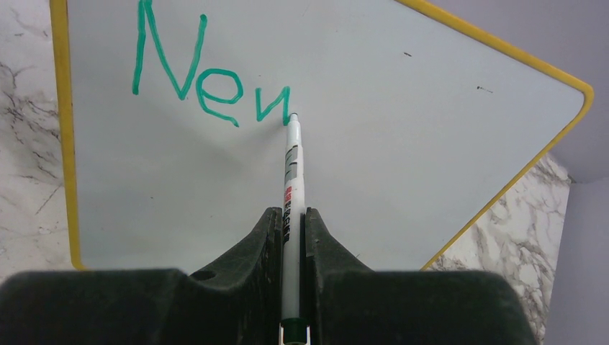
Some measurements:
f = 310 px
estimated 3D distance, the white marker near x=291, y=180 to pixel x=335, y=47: 0.079 m.
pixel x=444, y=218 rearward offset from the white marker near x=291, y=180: 0.146 m.
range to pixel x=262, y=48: 0.167 m.
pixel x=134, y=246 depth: 0.249 m.
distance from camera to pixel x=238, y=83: 0.178 m.
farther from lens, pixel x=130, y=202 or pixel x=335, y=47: Pixel x=130, y=202.
